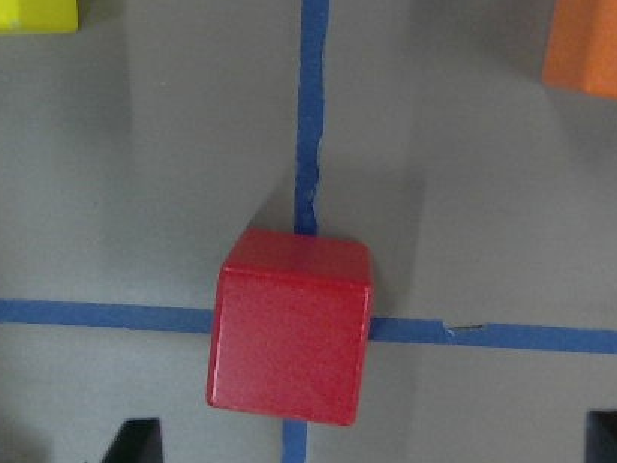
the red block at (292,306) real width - 0.048 metres
